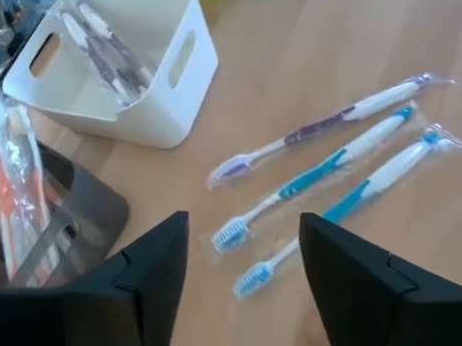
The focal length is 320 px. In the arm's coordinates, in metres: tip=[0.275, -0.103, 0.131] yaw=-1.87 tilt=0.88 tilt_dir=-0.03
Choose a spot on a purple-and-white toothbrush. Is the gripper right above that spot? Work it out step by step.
Purple-and-white toothbrush: at (235, 167)
Spot straight below the gripper: (290, 286)
Offset right in the picture ≈ -0.035 m
Offset up in the picture ≈ 0.099 m
Picture right, in the arm's axes = (cos(yaw), sin(yaw)) = (cos(-1.87), sin(-1.87)) = (-0.295, -0.956)
Picture up, in the arm's axes = (-sin(yaw), cos(yaw)) = (0.956, -0.295)
Move = offset right × picture right + offset up × picture up = -0.035 × (-0.295, -0.956) + 0.099 × (0.956, -0.295) = (0.105, 0.004) m
Goal = tip + move = (0.275, -0.103) + (0.105, 0.004) = (0.380, -0.099) m
Distance to move = √(0.105² + 0.004²) = 0.105 m
Lined up (within 0.02 m)? 0.105 ≥ 0.02, so no
